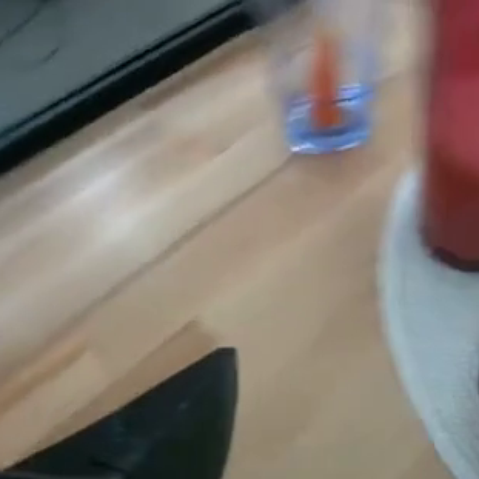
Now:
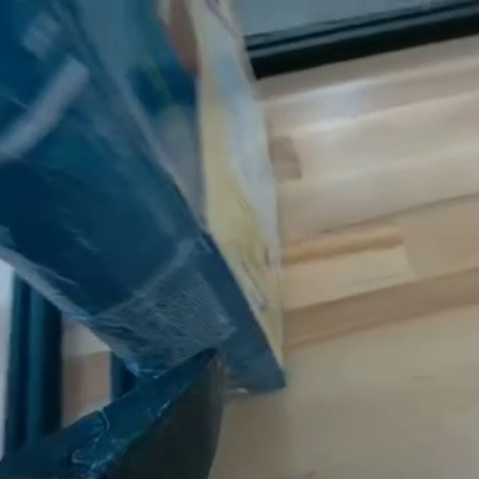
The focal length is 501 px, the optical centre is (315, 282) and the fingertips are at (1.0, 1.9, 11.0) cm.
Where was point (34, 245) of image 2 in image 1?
out of view
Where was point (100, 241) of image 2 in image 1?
out of view
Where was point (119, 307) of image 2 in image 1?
out of view
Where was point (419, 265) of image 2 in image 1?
[113, 363]
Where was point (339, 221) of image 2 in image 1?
[11, 359]
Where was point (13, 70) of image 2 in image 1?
out of view
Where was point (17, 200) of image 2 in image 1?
out of view
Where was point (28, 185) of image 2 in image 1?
out of view
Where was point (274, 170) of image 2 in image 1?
out of view
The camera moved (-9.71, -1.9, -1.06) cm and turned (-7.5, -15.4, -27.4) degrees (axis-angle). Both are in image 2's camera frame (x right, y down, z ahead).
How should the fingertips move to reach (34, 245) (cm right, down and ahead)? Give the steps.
Match in image 1: out of view, so can't triangulate
Estimated depth ~ 12.6 cm
Right of the camera = (x - centre x) * depth / focal length = (34 - 315) * 12.6 / 501 = -7.1 cm
Down from the camera = (y - centre y) * depth / focal length = (245 - 282) * 12.6 / 501 = -0.9 cm
Offset = (right, down, depth) - fingertips = (-7.1, -0.9, 12.6) - (1.0, 1.9, 11.0) = (-8.1, -2.8, 1.6) cm
If I closed now, would that point be between the fingertips? no
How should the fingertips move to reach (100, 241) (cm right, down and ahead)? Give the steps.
Match in image 1: out of view, so can't triangulate
Estimated depth ~ 13.2 cm
Right of the camera = (x - centre x) * depth / focal length = (100 - 315) * 13.2 / 501 = -5.7 cm
Down from the camera = (y - centre y) * depth / focal length = (241 - 282) * 13.2 / 501 = -1.1 cm
Offset = (right, down, depth) - fingertips = (-5.7, -1.1, 13.2) - (1.0, 1.9, 11.0) = (-6.7, -3.0, 2.2) cm
If I closed now, would that point be between the fingertips? no
